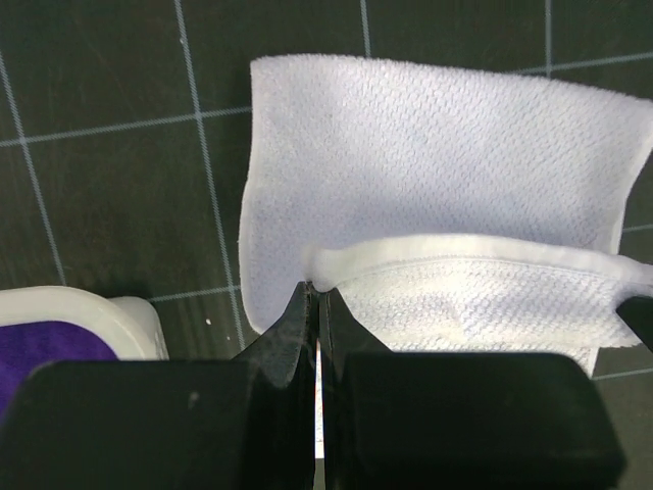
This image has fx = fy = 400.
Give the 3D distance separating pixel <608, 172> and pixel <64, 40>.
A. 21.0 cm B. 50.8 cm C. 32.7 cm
C
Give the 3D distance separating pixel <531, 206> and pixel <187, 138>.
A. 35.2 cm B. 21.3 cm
B
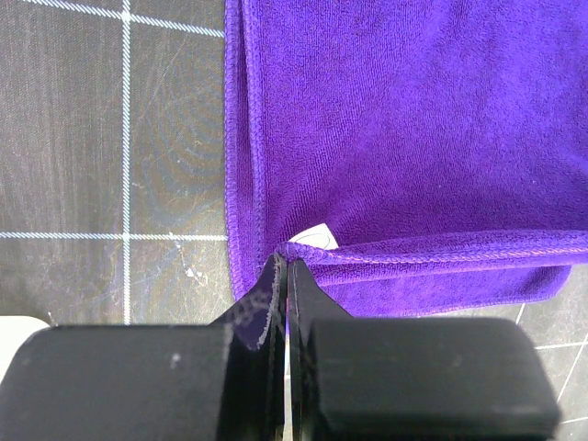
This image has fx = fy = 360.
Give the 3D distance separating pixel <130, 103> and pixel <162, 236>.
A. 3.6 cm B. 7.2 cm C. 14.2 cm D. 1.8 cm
B
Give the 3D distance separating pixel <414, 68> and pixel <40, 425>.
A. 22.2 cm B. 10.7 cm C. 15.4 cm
A
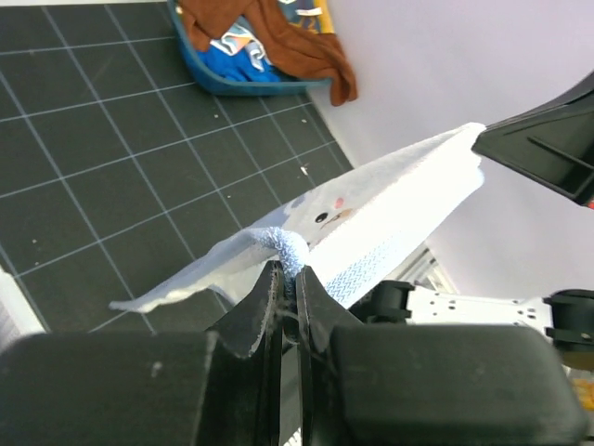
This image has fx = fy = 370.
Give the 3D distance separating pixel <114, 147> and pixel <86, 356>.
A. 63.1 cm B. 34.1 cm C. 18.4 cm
A
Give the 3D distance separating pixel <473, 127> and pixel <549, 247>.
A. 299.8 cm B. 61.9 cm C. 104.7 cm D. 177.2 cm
B
